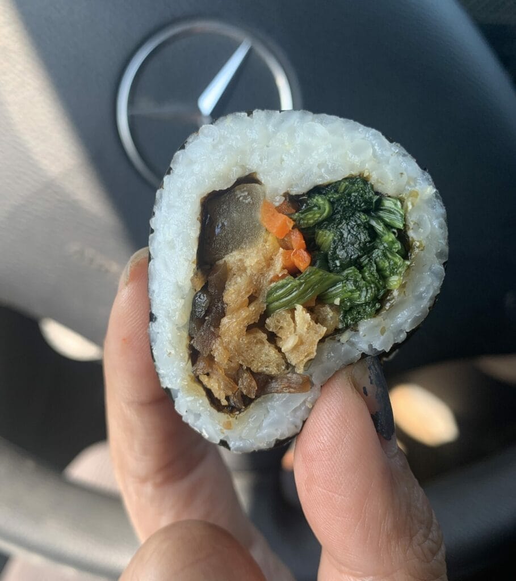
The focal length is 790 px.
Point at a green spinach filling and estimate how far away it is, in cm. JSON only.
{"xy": [346, 251], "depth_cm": 11.8}
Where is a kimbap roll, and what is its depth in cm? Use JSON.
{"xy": [284, 266], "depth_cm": 11.8}
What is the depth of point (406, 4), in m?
0.16
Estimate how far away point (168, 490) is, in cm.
16.9
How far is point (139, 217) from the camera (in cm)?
16.5
